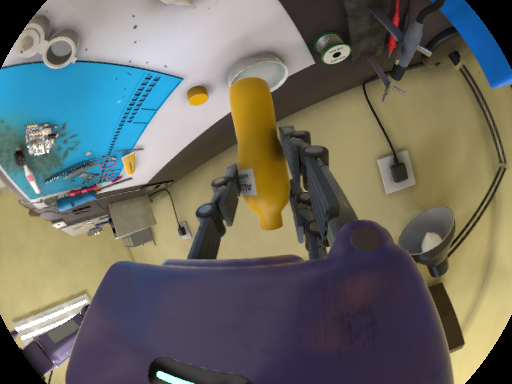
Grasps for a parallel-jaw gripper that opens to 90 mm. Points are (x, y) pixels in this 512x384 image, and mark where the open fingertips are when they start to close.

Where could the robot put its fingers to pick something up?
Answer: [[9, 154], [32, 152]]

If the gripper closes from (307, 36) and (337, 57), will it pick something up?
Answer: Yes

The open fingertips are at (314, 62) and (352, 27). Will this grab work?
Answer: No

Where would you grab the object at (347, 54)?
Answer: [[309, 54], [349, 39]]

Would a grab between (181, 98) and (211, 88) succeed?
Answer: Yes

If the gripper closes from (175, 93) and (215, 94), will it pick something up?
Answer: Yes

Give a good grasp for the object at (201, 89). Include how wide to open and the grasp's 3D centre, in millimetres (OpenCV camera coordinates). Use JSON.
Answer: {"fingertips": [[179, 99], [214, 87]], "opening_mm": 49, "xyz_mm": [-78, -130, 191]}

